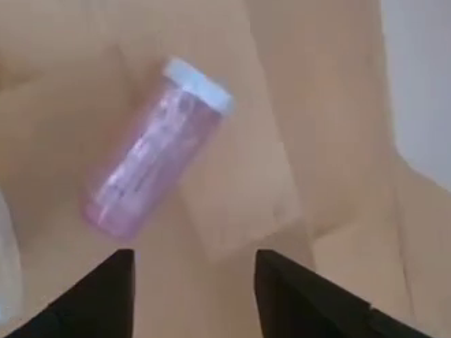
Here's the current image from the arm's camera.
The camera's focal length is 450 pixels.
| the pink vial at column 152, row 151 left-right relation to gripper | left |
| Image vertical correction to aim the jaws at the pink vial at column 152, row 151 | up |
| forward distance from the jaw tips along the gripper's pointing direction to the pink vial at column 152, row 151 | 47 mm |
